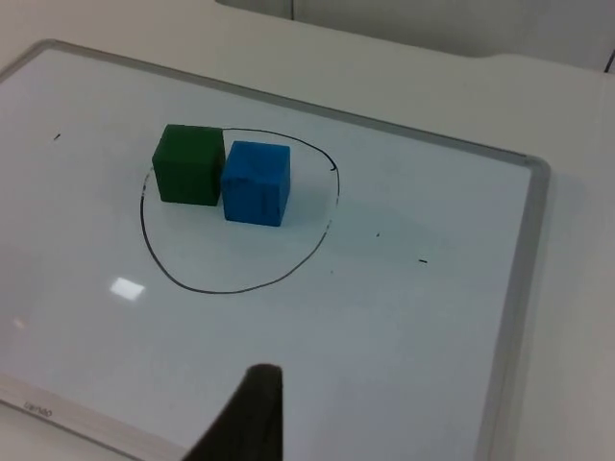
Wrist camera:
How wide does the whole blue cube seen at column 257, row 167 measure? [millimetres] 59mm or so.
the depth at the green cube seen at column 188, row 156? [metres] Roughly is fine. 0.48m from the camera.
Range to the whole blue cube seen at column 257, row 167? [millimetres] Depth: 474mm.
